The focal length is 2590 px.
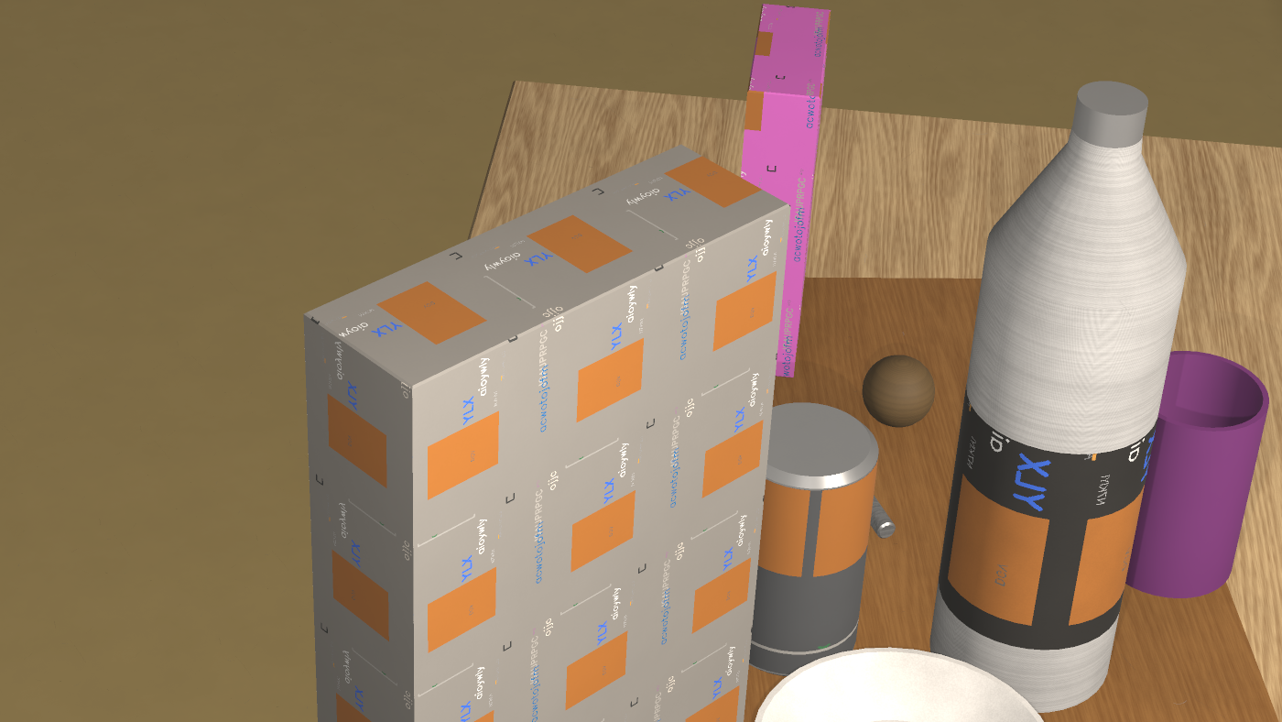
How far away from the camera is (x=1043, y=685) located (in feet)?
4.047

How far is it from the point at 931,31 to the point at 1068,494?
7.848 ft

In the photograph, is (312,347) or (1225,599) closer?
(312,347)

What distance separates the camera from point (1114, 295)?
1110 millimetres

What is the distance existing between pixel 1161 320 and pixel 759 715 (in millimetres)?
260

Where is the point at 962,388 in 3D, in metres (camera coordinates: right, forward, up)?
(0.182, 1.463, -0.015)

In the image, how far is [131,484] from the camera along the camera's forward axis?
2.609 m

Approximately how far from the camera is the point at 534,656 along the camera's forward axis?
1020 millimetres

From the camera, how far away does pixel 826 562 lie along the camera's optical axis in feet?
3.979

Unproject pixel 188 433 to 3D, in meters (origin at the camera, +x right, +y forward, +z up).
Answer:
(-0.468, 2.682, -0.075)

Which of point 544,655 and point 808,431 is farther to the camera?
point 808,431

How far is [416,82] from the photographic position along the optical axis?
3.318 m

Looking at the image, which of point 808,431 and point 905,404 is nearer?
point 808,431

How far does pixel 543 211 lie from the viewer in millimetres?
993

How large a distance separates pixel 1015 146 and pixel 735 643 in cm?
65.8

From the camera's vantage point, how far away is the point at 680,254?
972 mm

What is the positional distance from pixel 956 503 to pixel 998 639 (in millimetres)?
68
